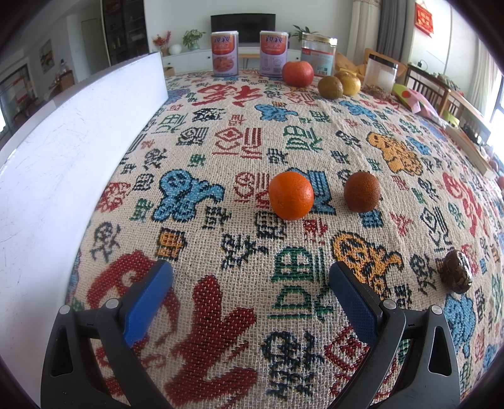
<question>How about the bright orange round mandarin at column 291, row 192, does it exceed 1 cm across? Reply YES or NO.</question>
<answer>YES</answer>
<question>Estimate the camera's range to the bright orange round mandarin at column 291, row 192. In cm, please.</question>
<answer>11.7 cm</answer>
